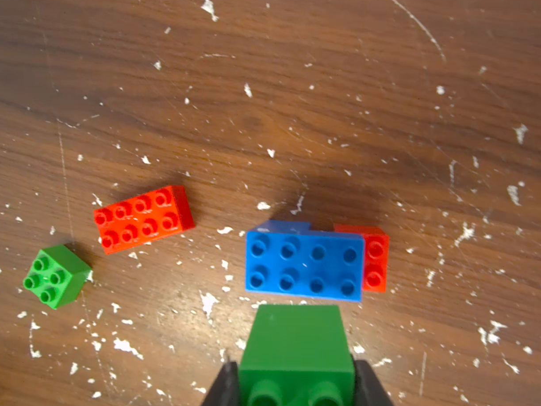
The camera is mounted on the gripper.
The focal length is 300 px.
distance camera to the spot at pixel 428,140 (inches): 8
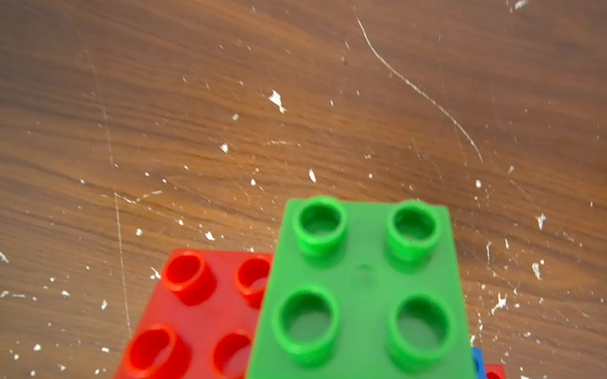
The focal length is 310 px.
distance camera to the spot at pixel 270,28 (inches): 10
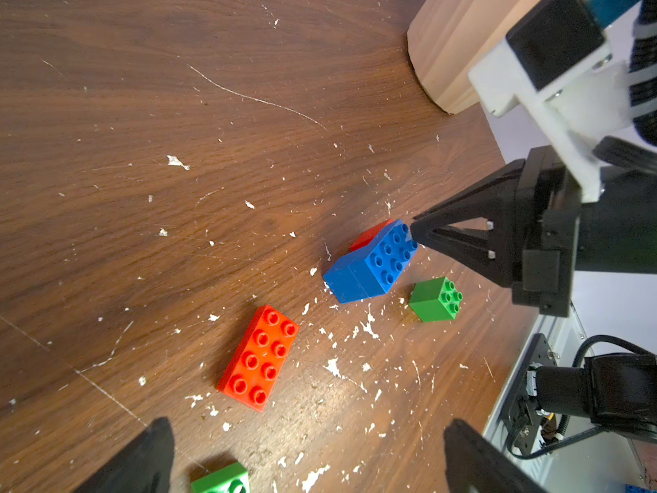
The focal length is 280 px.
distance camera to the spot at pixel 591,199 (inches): 6
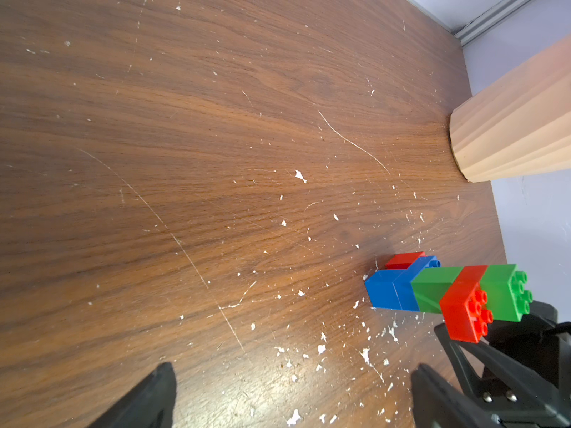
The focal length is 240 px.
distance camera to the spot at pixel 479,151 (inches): 17
